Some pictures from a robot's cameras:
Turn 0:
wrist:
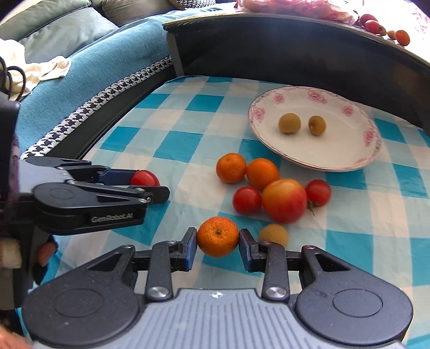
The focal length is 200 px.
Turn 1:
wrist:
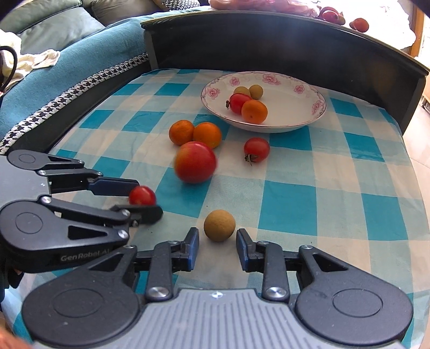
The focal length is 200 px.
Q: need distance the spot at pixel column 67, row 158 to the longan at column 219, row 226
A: about 162 mm
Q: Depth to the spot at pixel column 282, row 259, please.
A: about 79 mm
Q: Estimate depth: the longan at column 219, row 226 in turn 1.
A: about 142 mm
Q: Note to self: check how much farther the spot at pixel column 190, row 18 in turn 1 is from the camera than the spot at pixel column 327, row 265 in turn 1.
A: about 222 mm
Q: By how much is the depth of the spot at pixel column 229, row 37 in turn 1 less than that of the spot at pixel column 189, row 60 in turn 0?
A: 60 mm
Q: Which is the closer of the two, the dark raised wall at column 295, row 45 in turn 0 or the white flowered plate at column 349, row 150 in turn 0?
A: the white flowered plate
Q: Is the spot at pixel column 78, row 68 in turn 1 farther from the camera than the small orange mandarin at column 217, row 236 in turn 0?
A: yes
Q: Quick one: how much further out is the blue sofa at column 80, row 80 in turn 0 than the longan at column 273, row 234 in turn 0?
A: about 89 mm
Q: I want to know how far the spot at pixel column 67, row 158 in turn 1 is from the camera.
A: about 158 mm
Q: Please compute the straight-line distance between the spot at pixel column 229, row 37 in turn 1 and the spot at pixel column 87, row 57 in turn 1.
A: about 301 mm
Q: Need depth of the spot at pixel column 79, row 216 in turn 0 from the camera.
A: about 98 mm
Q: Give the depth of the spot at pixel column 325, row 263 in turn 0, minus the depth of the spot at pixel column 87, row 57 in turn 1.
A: -218 mm
